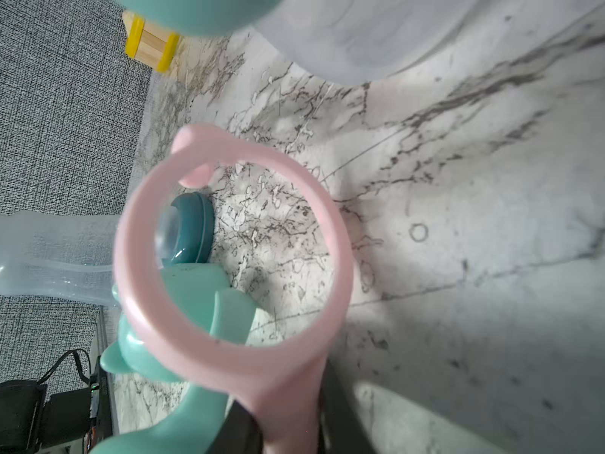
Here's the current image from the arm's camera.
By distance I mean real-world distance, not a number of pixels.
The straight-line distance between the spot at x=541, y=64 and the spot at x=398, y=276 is 2.4 inches.
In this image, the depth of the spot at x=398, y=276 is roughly 3.3 inches.
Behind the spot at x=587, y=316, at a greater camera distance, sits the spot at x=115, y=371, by 3.3 inches.
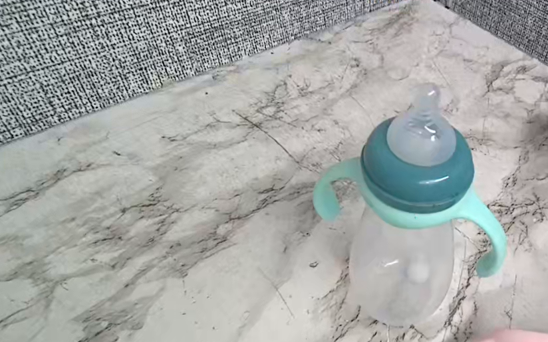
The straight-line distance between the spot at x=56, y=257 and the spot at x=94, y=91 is 7.8 inches.
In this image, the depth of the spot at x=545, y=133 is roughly 17.6 inches.
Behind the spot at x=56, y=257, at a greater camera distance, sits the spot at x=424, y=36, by 8.2 inches.
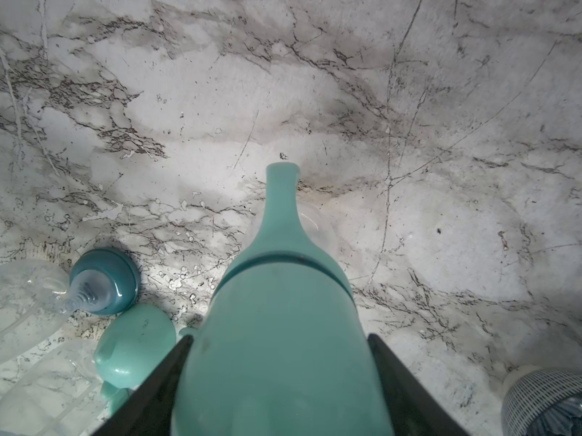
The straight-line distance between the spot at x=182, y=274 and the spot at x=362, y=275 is 7.3 inches.
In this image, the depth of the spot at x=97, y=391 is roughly 11.2 inches.
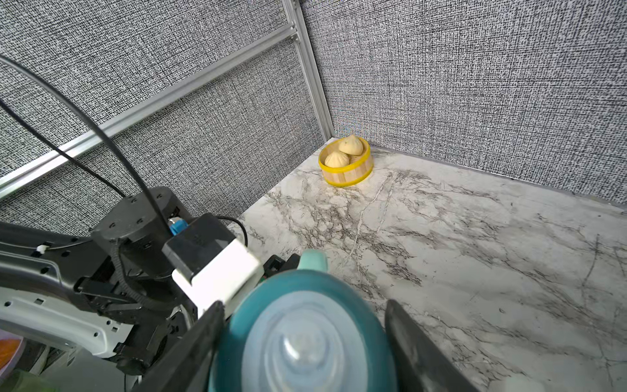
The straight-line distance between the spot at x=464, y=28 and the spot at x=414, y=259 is 17.4 inches.
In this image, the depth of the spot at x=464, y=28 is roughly 17.2 inches.
